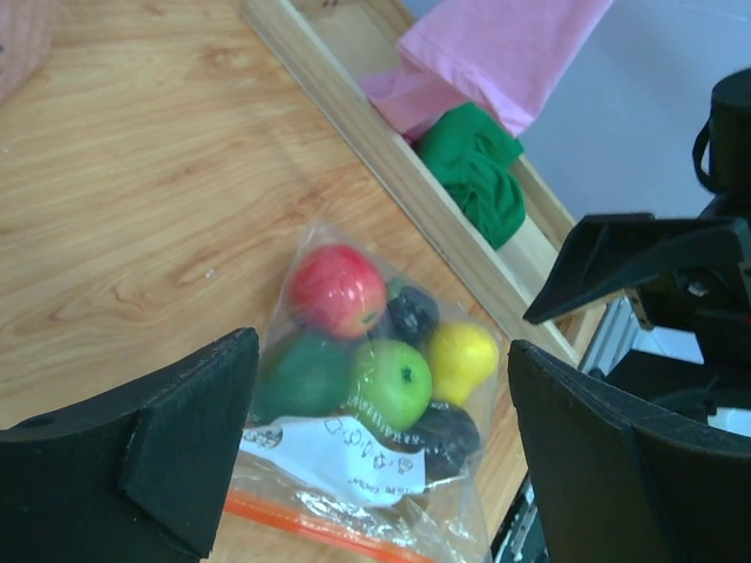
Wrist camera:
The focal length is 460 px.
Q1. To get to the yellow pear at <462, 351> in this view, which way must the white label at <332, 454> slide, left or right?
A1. Right.

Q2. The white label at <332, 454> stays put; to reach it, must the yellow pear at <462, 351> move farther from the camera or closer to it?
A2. Closer.

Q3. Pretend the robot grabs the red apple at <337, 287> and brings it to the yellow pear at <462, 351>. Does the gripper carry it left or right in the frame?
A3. Right.

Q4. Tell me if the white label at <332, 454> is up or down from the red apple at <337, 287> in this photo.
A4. Down.

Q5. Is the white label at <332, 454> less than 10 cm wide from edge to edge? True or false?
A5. True.

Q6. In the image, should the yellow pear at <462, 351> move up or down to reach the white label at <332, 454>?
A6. Down.

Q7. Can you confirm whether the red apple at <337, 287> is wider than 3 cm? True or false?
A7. True.

